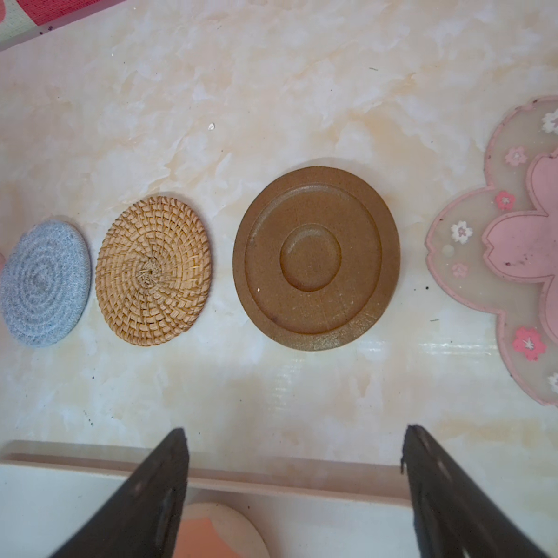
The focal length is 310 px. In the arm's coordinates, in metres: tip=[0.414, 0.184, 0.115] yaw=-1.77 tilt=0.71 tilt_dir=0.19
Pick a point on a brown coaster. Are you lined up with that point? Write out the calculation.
Brown coaster: at (317, 239)
Where the gripper would land if it went straight down: (344, 393)
Error right in the image ~ -0.014 m
Error up in the image ~ 0.089 m
Image right, in the arm's axes = (cos(yaw), sin(yaw)) = (cos(-1.77), sin(-1.77)) = (-0.198, -0.980)
Image up, in the arm's axes = (-sin(yaw), cos(yaw)) = (0.980, -0.198)
Move = error right * image right + error up * image up = -0.014 * (-0.198, -0.980) + 0.089 * (0.980, -0.198) = (0.090, -0.004) m
New position = tip + move = (0.414, 0.184) + (0.090, -0.004) = (0.504, 0.180) m
Distance to move = sqrt(0.090**2 + (-0.004)**2) = 0.090 m
Lined up (within 0.02 m)? 0.090 >= 0.02, so no
